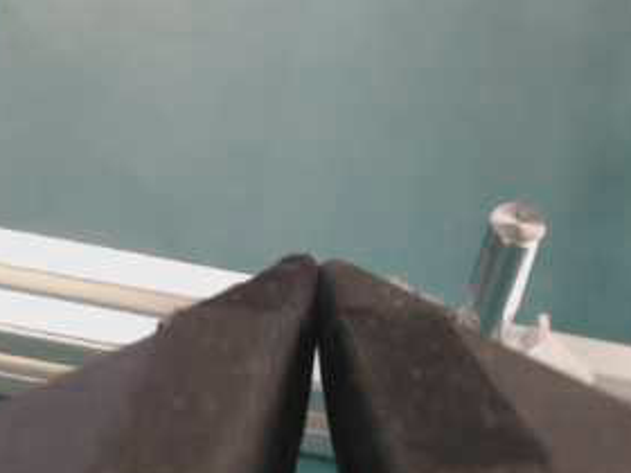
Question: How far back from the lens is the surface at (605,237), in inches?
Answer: 16.6 in

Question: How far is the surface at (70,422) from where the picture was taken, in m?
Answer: 0.092 m

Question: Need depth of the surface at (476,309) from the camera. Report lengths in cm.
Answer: 34.2 cm

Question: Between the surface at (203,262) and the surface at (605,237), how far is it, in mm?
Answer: 118 mm

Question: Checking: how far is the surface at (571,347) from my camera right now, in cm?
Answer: 35.9 cm

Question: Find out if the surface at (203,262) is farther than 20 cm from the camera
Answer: yes

